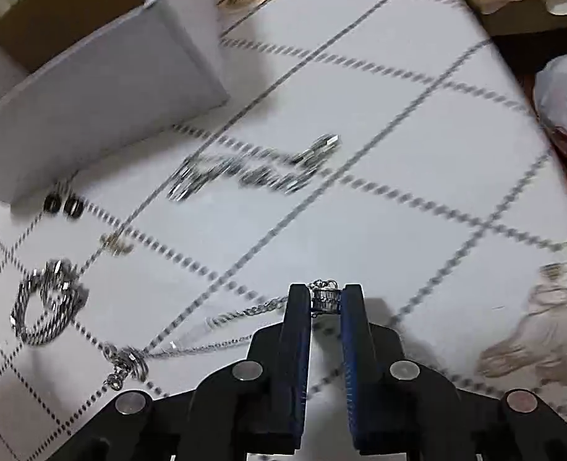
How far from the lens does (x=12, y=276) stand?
0.654ft

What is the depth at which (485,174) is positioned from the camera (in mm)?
133

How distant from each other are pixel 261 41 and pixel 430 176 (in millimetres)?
116

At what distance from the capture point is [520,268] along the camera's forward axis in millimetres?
120

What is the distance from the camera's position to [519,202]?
12.6 centimetres

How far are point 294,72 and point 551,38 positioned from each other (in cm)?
71.9

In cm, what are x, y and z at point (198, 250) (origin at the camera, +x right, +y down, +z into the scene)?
(-3.7, 0.9, 16.2)

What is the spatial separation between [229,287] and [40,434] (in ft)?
0.503

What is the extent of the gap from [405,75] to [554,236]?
0.096m

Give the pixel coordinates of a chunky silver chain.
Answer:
(49, 309)

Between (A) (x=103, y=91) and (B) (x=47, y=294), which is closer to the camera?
(A) (x=103, y=91)

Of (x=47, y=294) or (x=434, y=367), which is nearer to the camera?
(x=434, y=367)

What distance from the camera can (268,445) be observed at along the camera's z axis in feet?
0.219

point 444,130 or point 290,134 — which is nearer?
point 444,130

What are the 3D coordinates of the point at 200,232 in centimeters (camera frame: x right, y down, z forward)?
(-3.6, 0.1, 16.4)

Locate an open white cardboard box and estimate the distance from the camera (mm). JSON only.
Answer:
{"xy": [91, 99], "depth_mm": 153}

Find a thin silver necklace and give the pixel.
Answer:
(206, 345)

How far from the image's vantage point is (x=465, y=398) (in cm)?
6.9

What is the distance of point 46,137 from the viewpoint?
6.57 inches

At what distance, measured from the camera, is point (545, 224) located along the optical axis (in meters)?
0.120
